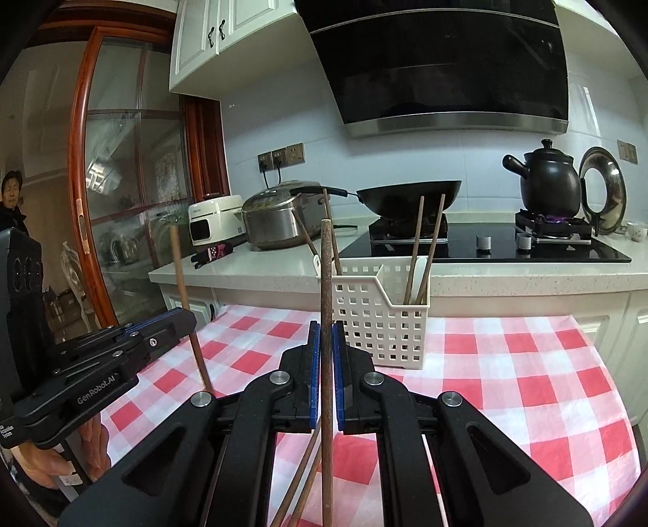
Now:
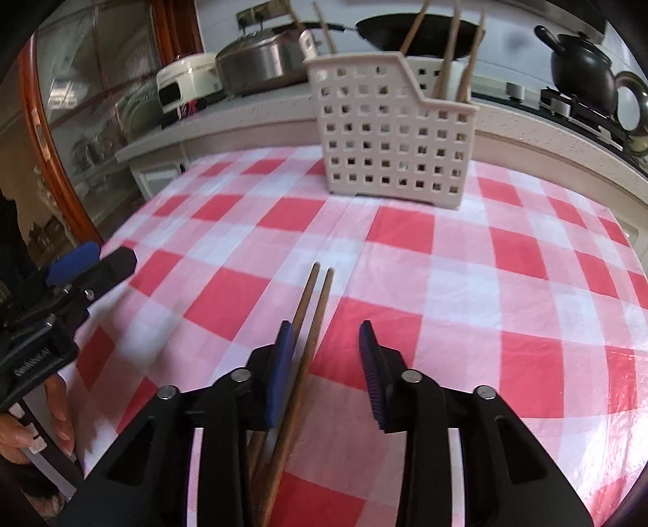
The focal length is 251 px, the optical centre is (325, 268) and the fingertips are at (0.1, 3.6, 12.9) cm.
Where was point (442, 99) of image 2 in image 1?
[405, 302]
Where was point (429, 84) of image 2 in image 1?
[402, 279]
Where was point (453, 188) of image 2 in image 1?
[416, 357]
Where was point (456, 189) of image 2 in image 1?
[418, 357]
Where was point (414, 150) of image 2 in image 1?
[387, 337]
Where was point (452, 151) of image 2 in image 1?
[413, 335]
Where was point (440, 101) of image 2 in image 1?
[403, 306]
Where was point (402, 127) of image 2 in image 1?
[379, 323]
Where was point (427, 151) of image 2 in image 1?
[396, 336]
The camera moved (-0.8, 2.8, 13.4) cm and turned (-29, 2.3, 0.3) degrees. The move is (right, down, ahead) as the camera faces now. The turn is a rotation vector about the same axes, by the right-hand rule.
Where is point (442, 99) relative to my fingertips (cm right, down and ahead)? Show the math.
In image 1: (405, 302)
Lens distortion: too large to triangulate
Depth ~ 18.3 cm
Right of the camera ~ 11.3 cm
Down from the camera ~ -16.4 cm
Offset = (right, down, depth) - fingertips = (11.3, -16.4, 18.3) - (0.1, 3.6, 12.9) = (11.2, -20.0, 5.4) cm
Between the fingers? no
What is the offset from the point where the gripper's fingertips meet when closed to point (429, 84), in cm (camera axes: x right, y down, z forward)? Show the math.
In image 1: (402, 279)
Lens distortion: too large to triangulate
Depth ~ 19.3 cm
Right of the camera ~ 11.0 cm
Down from the camera ~ -19.3 cm
Offset = (right, down, depth) - fingertips = (11.0, -19.3, 19.3) - (0.1, 3.6, 12.9) = (10.9, -22.9, 6.4) cm
Between the fingers? no
